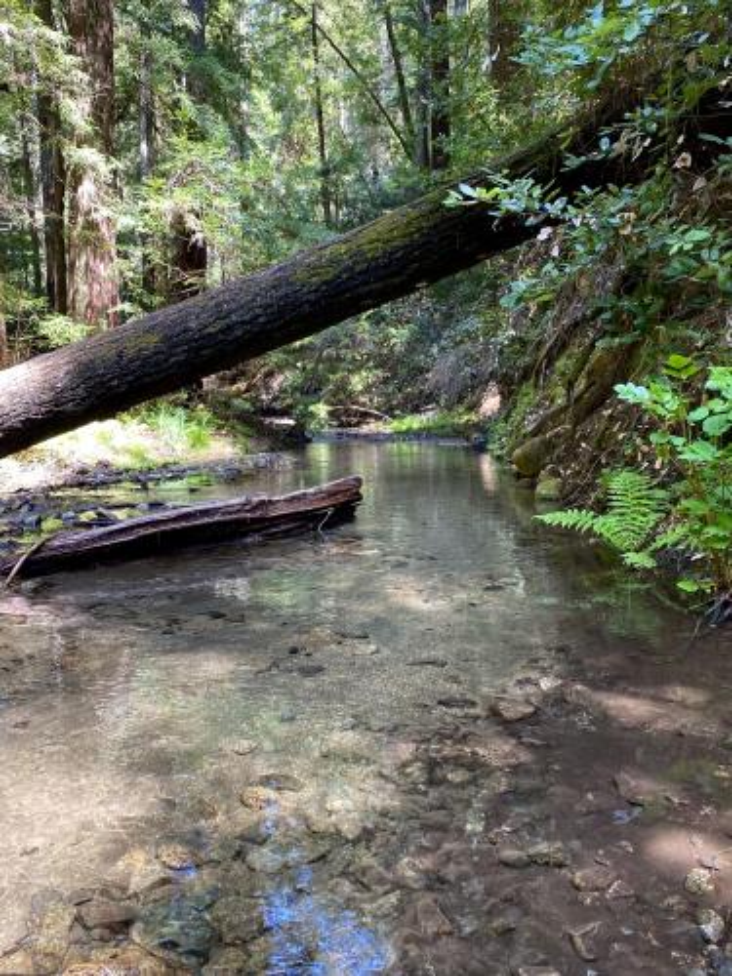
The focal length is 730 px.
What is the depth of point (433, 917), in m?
1.719
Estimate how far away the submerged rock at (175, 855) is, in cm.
194.3
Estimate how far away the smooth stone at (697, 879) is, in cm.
179.0
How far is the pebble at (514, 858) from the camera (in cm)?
191.7
